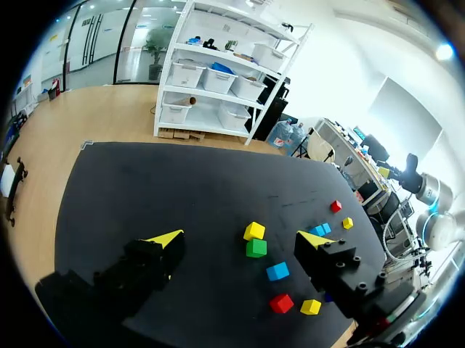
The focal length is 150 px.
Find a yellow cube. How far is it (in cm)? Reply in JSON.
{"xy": [254, 231], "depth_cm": 28.7}
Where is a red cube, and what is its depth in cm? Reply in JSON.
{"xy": [281, 304], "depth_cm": 19.7}
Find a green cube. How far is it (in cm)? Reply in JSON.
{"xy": [256, 246], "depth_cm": 26.7}
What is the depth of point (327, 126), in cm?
268.2
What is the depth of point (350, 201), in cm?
62.1
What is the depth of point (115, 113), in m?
1.38
